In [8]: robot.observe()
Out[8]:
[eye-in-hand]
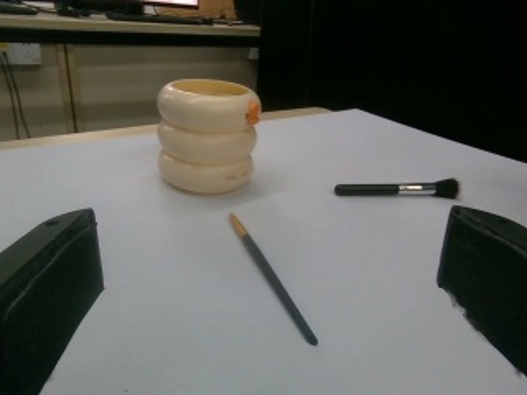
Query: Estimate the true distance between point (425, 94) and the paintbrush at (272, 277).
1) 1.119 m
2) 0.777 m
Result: 1
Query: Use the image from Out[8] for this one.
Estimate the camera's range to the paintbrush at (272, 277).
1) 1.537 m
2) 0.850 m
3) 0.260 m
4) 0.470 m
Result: 3
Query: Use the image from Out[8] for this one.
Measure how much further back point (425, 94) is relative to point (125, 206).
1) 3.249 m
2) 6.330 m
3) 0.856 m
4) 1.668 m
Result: 3
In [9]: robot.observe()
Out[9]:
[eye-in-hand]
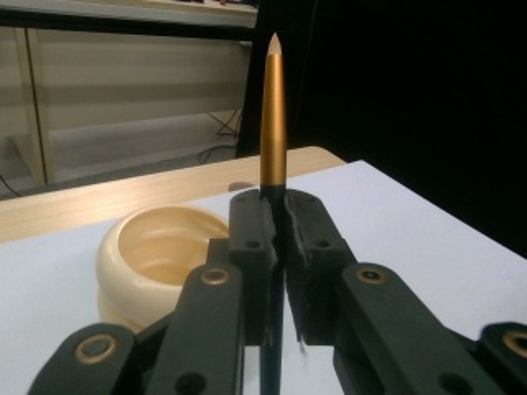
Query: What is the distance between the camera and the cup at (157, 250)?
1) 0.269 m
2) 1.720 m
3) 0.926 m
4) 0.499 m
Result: 1
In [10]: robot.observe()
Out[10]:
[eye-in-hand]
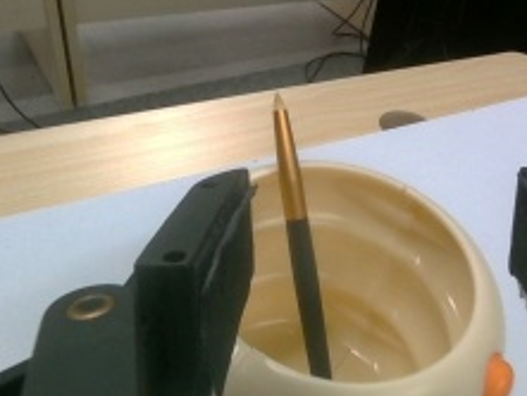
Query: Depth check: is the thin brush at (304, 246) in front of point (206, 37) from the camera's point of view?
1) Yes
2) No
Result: 1
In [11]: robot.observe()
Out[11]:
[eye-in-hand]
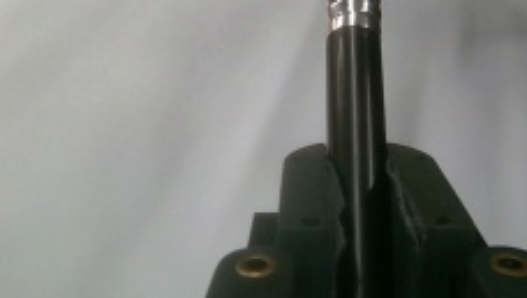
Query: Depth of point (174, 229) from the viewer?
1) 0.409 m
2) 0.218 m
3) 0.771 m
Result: 2
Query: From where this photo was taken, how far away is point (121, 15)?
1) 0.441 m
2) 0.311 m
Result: 2
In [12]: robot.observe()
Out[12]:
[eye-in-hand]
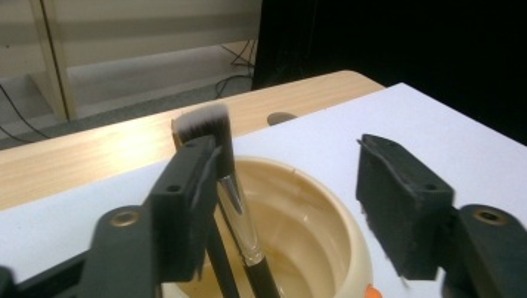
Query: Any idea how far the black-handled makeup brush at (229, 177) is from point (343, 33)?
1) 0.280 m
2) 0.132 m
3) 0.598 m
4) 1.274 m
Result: 4
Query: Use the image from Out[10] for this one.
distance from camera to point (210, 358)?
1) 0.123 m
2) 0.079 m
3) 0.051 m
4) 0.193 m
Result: 2
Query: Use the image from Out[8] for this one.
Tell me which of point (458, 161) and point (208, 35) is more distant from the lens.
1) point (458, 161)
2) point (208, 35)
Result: 2
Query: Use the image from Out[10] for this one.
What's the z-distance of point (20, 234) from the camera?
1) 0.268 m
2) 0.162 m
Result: 1
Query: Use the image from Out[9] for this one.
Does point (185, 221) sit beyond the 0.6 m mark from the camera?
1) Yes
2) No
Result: 2
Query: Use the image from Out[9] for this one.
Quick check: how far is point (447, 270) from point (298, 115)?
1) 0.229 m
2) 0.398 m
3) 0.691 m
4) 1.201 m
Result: 4
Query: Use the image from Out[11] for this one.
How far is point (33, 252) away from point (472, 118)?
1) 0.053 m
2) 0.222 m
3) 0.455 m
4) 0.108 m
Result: 2
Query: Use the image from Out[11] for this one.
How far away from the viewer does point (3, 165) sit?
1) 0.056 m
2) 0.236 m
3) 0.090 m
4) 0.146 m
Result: 2
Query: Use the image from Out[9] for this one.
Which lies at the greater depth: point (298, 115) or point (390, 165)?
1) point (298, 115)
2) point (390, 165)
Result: 1
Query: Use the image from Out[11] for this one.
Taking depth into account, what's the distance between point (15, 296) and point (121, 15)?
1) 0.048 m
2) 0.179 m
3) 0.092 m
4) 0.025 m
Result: 2
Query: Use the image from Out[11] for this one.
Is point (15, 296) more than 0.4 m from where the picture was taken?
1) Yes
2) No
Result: 2
